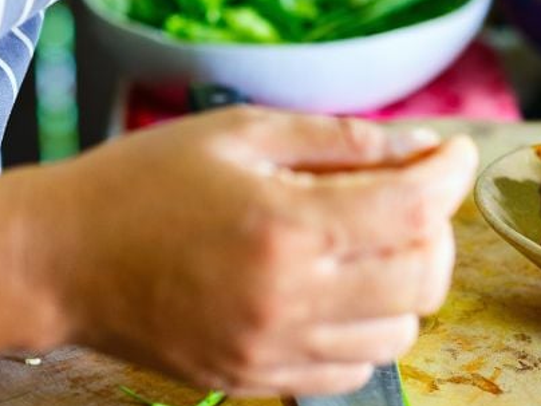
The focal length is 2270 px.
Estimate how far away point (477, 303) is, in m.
1.015
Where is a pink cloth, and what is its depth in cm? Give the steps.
Pixel: (431, 99)
Endpoints: (123, 109), (512, 90)
Apparent span = sqrt((512 - 123)**2 + (109 - 90)**2) = 389 px
Real span ~ 23.3 cm
Distance from the camera = focal length * real span / apparent span = 2270 * 23.3 / 389 = 136.0 cm
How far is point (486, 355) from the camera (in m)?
0.976
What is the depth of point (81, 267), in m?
0.828
